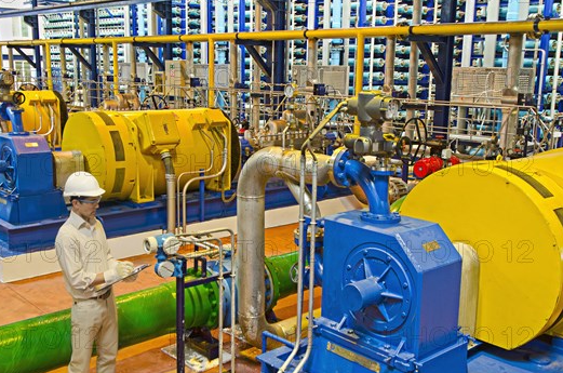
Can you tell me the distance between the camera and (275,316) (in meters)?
5.13

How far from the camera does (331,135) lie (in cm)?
836

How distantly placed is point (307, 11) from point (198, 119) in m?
8.24

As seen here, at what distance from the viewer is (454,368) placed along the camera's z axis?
120 inches

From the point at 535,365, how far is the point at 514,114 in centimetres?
463

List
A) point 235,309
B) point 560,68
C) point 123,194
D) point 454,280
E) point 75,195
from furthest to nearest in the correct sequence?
point 560,68
point 123,194
point 235,309
point 75,195
point 454,280

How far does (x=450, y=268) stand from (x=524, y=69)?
6160mm

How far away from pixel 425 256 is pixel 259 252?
1669 millimetres

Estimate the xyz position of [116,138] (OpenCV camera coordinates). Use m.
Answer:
(-1.85, -0.53, 6.91)

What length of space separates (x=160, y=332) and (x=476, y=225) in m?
2.23

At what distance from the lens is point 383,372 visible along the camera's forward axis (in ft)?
9.48

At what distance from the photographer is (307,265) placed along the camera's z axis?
179 inches

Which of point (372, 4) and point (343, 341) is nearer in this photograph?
point (343, 341)

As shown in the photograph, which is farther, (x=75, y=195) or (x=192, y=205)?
(x=192, y=205)

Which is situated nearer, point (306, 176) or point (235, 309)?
point (306, 176)

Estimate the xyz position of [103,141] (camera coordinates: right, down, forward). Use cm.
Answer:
(-196, -50, 680)

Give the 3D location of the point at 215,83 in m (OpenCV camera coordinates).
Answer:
(-1.44, -2.24, 13.52)

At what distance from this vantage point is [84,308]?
3.49 metres

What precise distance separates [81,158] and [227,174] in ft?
6.19

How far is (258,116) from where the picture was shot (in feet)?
33.4

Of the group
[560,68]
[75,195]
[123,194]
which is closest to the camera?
[75,195]

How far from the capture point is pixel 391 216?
3.07m

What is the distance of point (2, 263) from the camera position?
6.08 metres
